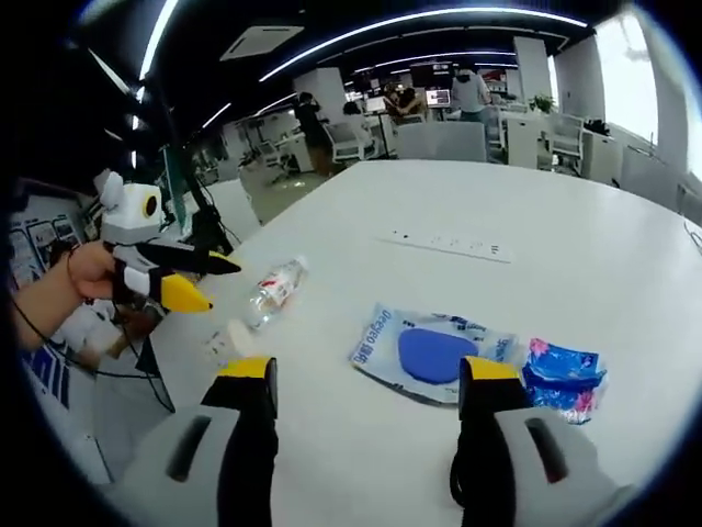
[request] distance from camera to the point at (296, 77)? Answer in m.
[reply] Around 4.34 m.
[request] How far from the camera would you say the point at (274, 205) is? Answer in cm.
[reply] Around 319 cm.
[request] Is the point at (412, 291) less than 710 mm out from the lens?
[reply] Yes.
